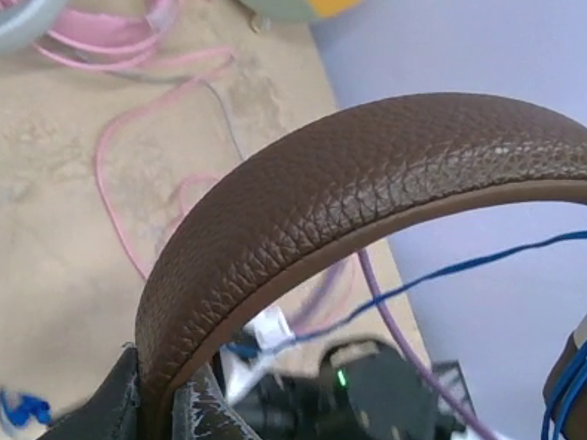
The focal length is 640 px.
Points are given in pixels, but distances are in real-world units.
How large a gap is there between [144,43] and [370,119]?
50.6 cm

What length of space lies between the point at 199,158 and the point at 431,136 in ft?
2.015

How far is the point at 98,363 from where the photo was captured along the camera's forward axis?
564 millimetres

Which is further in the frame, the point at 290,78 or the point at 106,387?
the point at 290,78

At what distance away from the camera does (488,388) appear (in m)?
0.879

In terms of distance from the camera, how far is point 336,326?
77.8cm

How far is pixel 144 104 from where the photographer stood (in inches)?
26.47

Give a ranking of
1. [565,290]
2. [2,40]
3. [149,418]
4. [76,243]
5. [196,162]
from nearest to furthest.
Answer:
[149,418]
[2,40]
[76,243]
[196,162]
[565,290]

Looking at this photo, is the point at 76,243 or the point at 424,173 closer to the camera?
the point at 424,173

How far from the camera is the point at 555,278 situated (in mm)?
788

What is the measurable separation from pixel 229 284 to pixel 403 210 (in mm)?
30

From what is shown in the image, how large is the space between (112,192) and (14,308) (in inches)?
6.07

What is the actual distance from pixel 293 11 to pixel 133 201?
0.987ft

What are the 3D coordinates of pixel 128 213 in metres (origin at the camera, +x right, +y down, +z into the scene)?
(-0.166, -0.007, 0.626)

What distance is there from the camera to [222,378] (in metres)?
0.394

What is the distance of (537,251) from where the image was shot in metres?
0.795

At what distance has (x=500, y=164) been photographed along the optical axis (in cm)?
10.6

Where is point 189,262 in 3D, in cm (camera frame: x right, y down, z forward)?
(-1.9, 0.7, 11.1)

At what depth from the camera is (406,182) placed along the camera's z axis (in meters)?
0.102

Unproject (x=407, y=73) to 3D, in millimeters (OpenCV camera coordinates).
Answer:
(141, -186, 854)

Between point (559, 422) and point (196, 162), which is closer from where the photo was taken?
point (559, 422)

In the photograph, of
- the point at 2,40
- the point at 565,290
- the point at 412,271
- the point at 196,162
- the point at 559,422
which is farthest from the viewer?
the point at 412,271

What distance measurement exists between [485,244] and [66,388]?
0.541 meters
